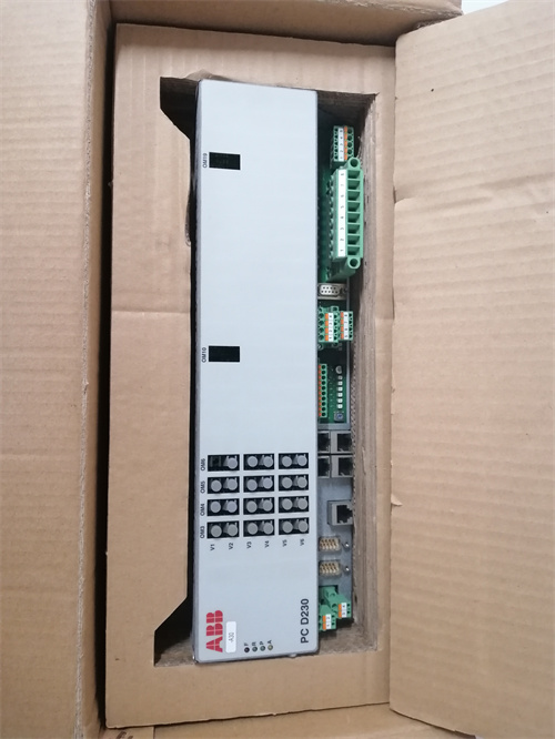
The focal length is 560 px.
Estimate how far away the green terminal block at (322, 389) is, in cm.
41.0
